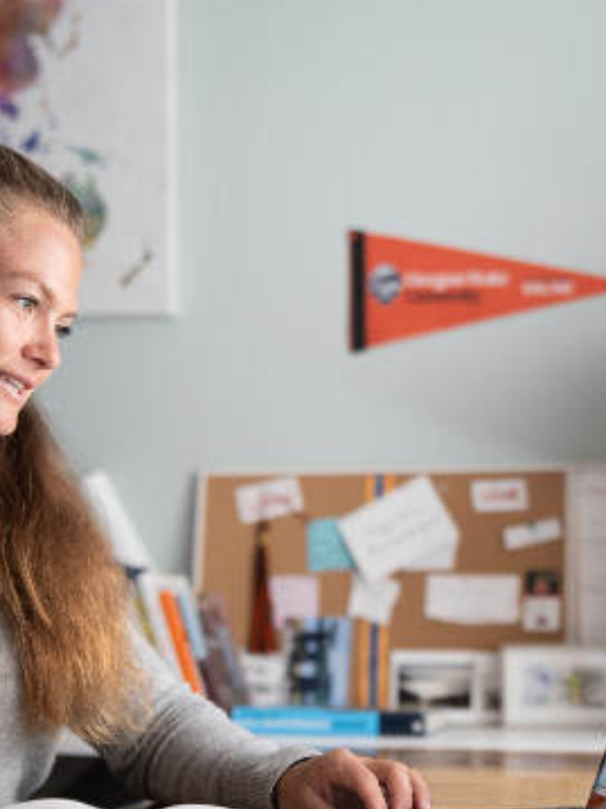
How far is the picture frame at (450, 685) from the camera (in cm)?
219.5
